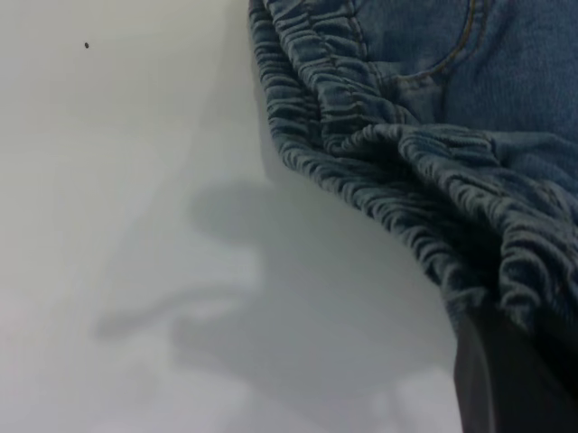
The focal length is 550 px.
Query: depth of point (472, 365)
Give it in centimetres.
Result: about 10.9 cm
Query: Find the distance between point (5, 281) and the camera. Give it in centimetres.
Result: about 32.7 cm
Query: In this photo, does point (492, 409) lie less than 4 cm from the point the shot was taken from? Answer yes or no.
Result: no
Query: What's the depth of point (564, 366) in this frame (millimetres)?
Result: about 96 mm
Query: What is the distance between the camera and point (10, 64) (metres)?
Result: about 0.358 m
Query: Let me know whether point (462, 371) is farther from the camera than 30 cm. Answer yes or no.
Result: no
